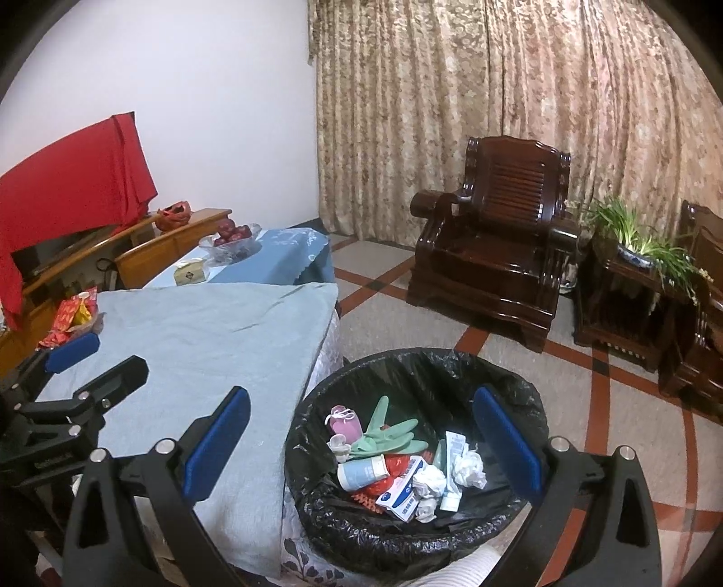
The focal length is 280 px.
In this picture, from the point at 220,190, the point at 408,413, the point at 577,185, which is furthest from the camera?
the point at 220,190

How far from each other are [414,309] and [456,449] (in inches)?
46.92

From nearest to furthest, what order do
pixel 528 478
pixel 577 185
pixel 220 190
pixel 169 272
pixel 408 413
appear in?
pixel 528 478, pixel 408 413, pixel 169 272, pixel 577 185, pixel 220 190

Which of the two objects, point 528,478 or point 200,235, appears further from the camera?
point 200,235

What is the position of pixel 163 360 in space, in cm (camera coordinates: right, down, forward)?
(-44.1, 11.6, 49.5)

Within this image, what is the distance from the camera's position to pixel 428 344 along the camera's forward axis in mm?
1277

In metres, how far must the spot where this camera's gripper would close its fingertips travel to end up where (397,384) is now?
0.342

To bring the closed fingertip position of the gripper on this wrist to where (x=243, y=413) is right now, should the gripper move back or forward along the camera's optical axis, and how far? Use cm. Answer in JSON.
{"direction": "back", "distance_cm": 2.6}

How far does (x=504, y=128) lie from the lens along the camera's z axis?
1.388 metres

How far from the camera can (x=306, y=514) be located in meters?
0.226

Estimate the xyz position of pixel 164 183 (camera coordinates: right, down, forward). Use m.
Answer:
(-1.388, -0.876, 1.440)

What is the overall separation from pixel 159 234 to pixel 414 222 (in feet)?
6.577

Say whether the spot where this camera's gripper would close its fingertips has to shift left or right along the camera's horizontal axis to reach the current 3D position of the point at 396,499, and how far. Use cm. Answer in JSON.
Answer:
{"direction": "right", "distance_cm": 4.9}

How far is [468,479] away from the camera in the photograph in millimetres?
337

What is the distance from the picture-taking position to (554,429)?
791 millimetres

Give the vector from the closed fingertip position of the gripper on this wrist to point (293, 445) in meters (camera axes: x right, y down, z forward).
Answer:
(-0.087, 0.135, 0.181)

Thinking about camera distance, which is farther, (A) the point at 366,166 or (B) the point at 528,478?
(A) the point at 366,166

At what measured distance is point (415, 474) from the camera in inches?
14.24

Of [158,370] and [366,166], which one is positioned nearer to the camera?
[158,370]

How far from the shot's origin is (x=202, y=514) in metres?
0.236

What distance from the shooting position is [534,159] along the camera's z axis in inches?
51.21

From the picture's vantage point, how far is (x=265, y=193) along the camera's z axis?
2204mm

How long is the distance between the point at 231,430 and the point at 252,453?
0.964 ft

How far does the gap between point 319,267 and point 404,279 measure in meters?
0.731

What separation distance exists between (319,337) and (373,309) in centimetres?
104.0

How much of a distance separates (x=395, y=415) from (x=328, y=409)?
4.81 inches

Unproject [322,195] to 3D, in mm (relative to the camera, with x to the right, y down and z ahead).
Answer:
(-407, -1164, 2683)
